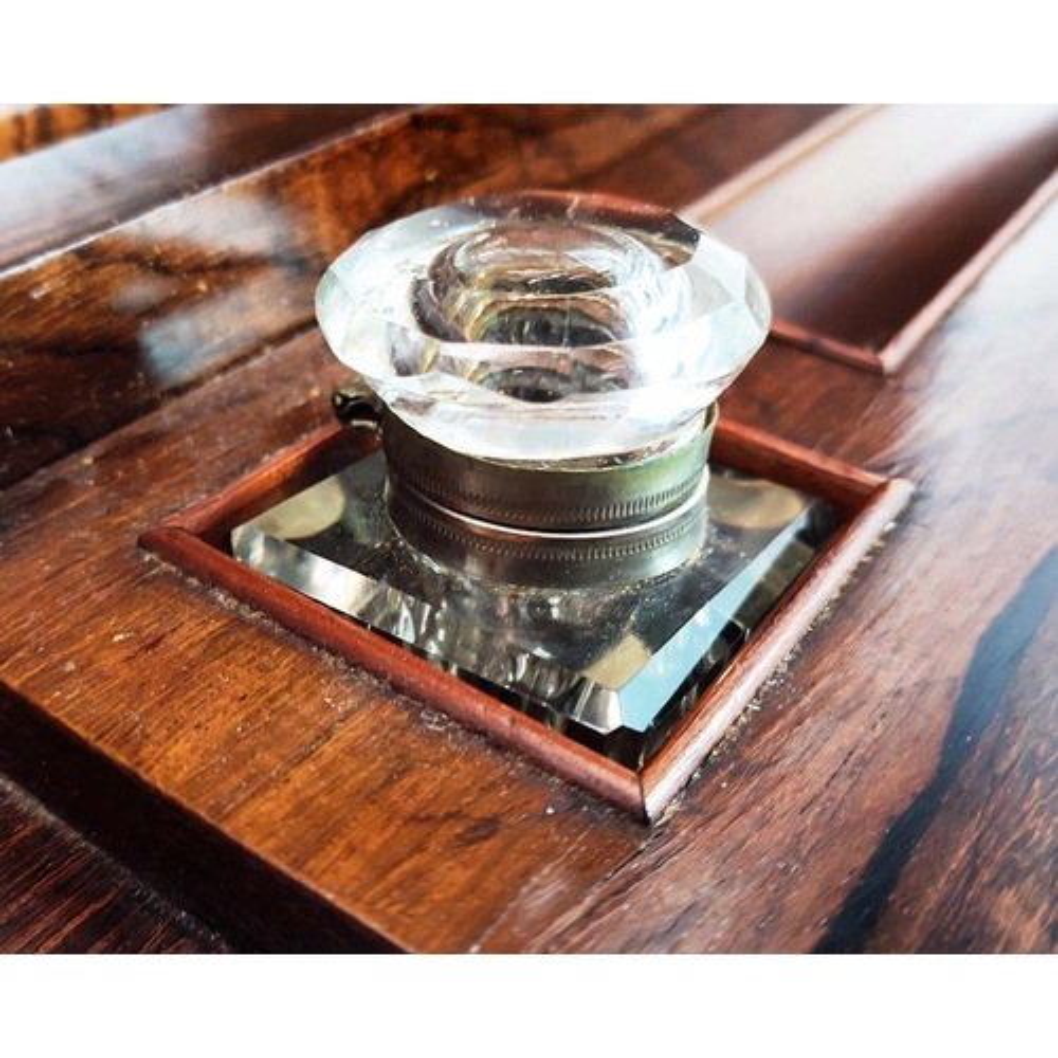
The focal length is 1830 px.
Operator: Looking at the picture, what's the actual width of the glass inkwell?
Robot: 5.8 cm
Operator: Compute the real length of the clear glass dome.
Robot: 4.6 cm
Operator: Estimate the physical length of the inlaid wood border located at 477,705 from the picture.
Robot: 6.8 cm
